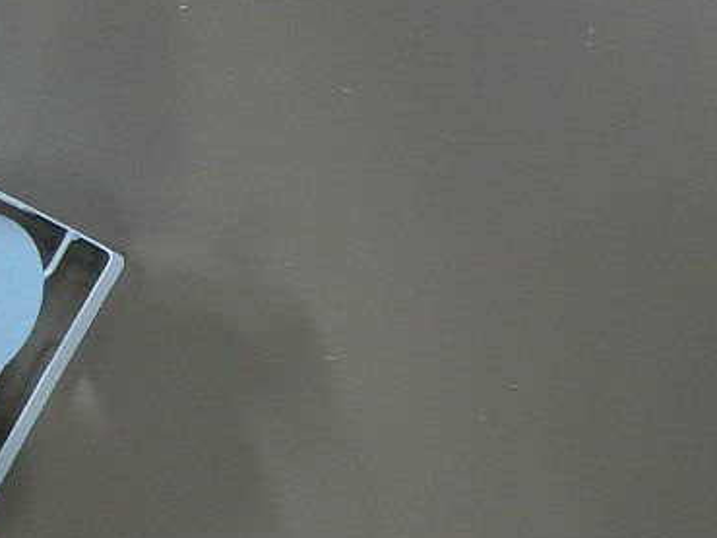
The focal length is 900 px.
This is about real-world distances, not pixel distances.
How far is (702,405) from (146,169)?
0.299 meters

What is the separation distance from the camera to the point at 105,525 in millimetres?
441

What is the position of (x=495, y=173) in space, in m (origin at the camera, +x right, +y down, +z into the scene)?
(0.068, -0.048, 0.444)

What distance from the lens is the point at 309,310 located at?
0.446 meters

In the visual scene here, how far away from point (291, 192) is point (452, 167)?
3.22 inches

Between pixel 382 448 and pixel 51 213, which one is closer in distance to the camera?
pixel 382 448

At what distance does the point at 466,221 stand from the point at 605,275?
0.073 m

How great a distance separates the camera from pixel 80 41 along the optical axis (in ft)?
1.622

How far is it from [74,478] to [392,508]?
0.155 metres

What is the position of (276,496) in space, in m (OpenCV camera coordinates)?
(-0.039, 0.108, 0.431)

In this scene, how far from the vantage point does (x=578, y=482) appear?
409mm

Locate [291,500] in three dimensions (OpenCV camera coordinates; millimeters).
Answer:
(-31, 110, 429)

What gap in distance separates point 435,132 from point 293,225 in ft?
0.279

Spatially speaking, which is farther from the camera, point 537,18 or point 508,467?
point 537,18

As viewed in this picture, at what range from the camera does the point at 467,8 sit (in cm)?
46.4

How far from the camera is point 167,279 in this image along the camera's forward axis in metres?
0.461

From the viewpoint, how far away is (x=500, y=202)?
44.1 cm

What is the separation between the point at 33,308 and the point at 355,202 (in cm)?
15.8

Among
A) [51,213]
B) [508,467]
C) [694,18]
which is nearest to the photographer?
[508,467]

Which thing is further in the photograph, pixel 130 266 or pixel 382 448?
pixel 130 266

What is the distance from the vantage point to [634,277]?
0.423 metres

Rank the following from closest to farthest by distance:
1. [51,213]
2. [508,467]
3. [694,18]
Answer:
[508,467], [694,18], [51,213]

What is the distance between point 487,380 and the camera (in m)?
0.425
